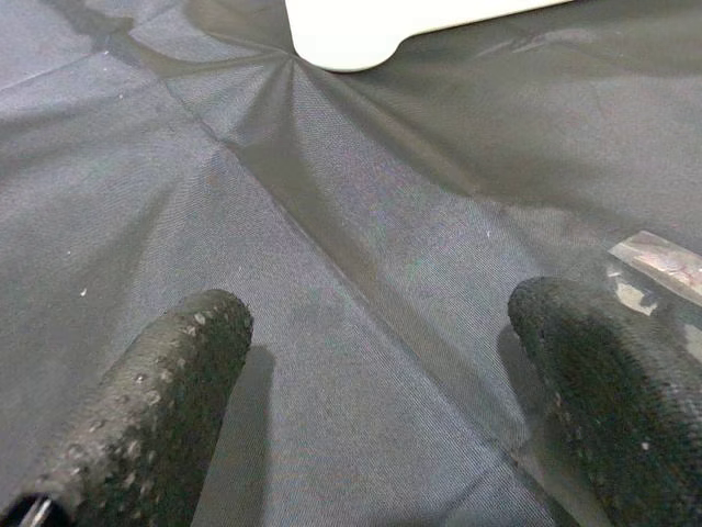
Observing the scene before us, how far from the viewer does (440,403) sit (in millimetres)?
111

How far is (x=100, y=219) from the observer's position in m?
0.145

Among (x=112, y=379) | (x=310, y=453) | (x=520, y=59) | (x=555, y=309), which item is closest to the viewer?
(x=112, y=379)

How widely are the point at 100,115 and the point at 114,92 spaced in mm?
15

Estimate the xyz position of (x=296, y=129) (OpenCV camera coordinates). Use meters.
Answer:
(-0.022, -0.051, 0.170)

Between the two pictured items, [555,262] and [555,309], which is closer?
[555,309]

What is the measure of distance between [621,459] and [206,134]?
15.9cm

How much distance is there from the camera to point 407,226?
0.471ft

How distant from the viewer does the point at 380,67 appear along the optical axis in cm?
19.4

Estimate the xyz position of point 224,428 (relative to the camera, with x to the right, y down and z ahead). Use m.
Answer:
(-0.031, 0.040, 0.108)

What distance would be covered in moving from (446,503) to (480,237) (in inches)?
3.01

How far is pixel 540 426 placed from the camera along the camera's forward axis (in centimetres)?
10.8

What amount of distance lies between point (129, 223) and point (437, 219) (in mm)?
99

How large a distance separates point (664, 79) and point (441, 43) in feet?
0.317

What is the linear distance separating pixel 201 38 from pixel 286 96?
0.196 ft

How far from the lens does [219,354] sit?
8.0 cm

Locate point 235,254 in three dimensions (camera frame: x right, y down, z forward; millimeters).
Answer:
(-37, -3, 138)

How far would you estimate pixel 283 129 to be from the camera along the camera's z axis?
17.0cm

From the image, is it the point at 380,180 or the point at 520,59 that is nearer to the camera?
the point at 380,180

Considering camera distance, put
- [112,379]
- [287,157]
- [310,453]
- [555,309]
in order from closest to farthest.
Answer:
[112,379]
[555,309]
[310,453]
[287,157]

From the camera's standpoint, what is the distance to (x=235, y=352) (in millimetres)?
89

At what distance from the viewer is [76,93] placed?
181 millimetres
